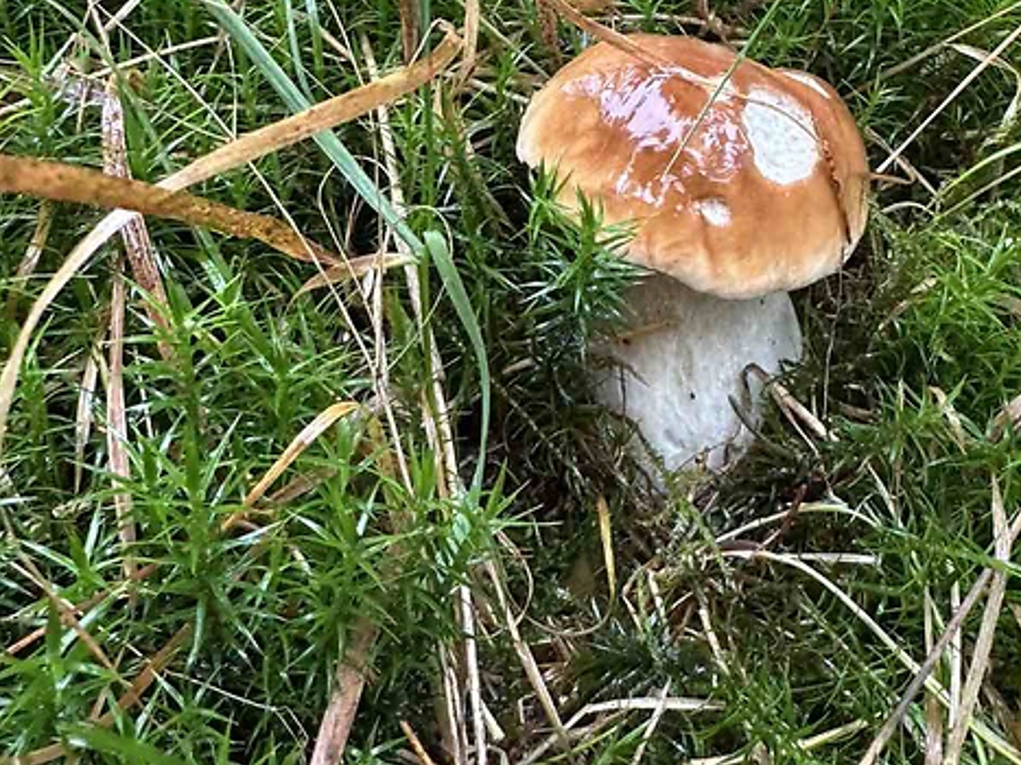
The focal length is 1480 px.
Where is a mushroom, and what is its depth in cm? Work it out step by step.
Pixel: (702, 224)
Endpoints: (676, 36), (724, 464)
Size in pixels = √((724 - 676)² + (464 - 36)²) = 431 px
Physical size ≈ 8.8 cm
Depth = focal length · physical size / size in pixels = 1480 · 8.8 / 431 = 30.2 cm
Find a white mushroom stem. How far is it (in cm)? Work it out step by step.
Pixel: (694, 368)
Endpoints: (617, 412), (792, 309)
Size in pixels = √((792 - 617)² + (412 - 309)²) = 203 px
Physical size ≈ 4.5 cm
Depth = focal length · physical size / size in pixels = 1480 · 4.5 / 203 = 32.8 cm
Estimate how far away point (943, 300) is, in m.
0.324
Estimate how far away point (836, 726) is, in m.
0.285
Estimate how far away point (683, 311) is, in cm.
32.3
